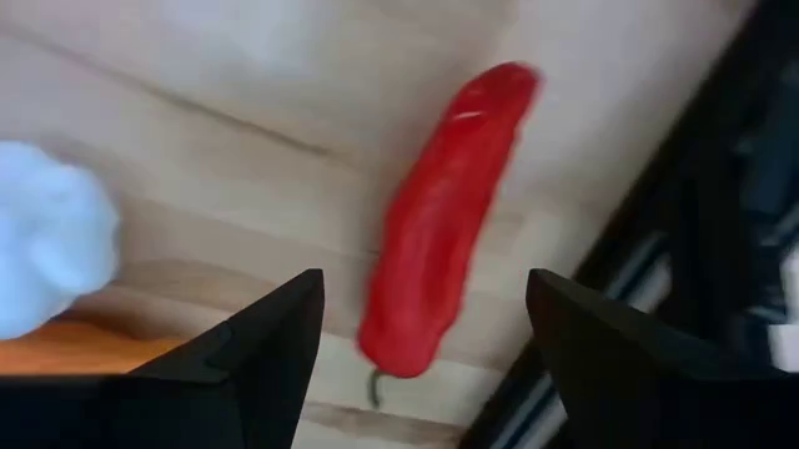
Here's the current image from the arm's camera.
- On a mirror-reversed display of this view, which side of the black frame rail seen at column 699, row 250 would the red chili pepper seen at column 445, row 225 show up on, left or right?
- right
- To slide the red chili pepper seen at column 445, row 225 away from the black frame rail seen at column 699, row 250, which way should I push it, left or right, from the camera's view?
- left
